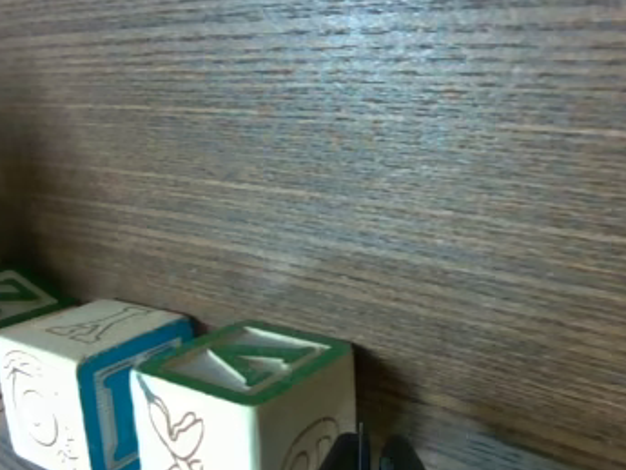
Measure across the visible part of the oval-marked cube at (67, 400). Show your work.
True size ≈ 3.9 cm
Edge pixels: (41, 466), (109, 300)
Apparent size = √((109 - 41)² + (466 - 300)²) = 179 px
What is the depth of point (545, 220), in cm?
9.0
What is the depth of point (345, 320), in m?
0.114
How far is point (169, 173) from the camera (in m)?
0.131
